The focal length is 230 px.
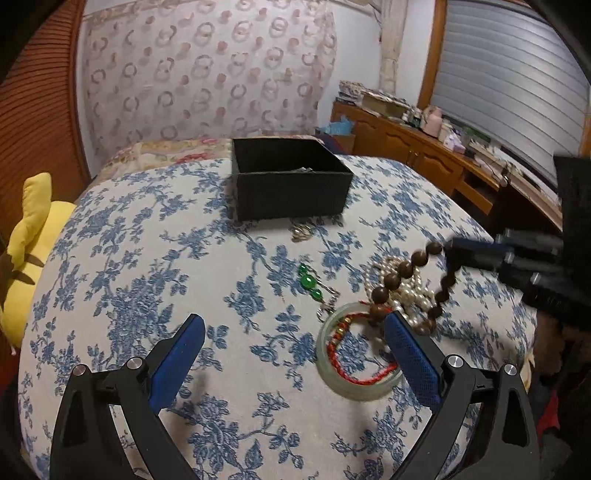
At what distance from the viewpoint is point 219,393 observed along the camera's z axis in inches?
4.57

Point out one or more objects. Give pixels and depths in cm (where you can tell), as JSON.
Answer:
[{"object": "red cord bracelet", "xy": [351, 373]}, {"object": "blue floral cover", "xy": [148, 280], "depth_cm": 16.7}, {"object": "yellow plush toy", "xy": [30, 236]}, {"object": "open black box", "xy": [290, 192], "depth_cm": 23.0}, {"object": "brown wooden bead bracelet", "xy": [403, 275]}, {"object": "pale green bangle", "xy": [325, 363]}]

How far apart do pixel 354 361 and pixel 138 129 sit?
222.2 centimetres

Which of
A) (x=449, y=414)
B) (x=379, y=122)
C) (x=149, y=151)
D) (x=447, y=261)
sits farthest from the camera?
(x=379, y=122)

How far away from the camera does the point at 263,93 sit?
1671 millimetres

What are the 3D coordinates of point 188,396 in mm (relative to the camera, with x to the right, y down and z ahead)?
(-67, 91, 110)

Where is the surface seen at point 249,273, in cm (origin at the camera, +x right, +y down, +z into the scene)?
(-3.9, 1.9, 19.1)

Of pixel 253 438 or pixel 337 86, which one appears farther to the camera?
pixel 337 86

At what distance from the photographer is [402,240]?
254 mm

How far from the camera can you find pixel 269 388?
0.409ft

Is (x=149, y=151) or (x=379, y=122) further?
(x=379, y=122)

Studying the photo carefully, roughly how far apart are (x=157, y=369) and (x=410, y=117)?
6.903ft

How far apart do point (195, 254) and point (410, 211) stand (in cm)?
29.8

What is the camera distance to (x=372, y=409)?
11.8cm

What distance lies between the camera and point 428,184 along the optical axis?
419 mm

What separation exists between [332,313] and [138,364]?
0.459 ft

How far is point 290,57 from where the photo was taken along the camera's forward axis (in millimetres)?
1474

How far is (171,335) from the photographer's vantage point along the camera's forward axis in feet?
0.455
